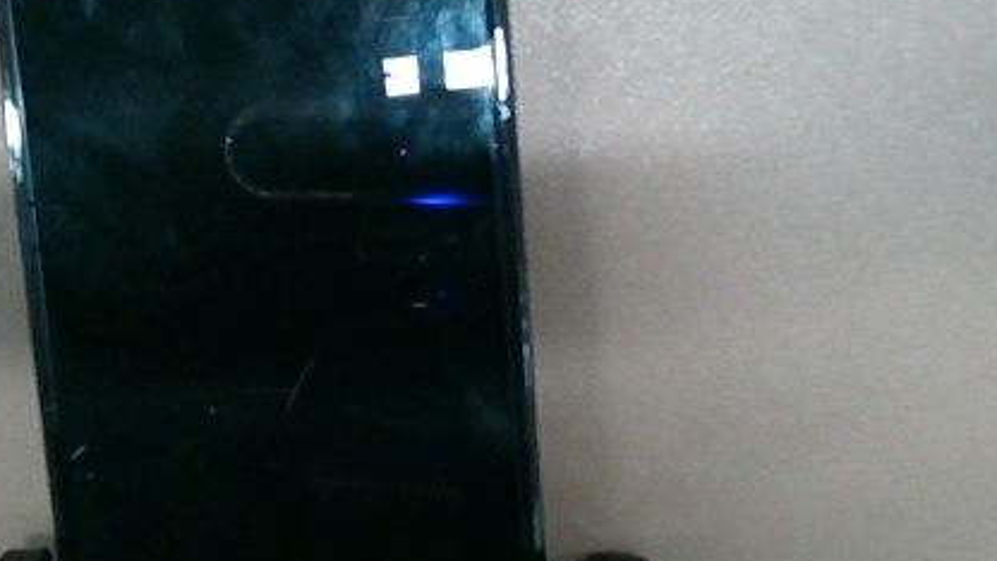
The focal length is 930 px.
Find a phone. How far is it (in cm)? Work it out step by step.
Position in the image: (255, 15)
Edges: (34, 332), (523, 295)
Apparent size = √((523 - 34)² + (332 - 295)²) = 490 px
True size ≈ 6.6 cm
Distance = focal length · true size / apparent size = 930 · 6.6 / 490 = 12.5 cm
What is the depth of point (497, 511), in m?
0.123
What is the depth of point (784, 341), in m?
0.138
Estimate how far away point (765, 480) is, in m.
0.141
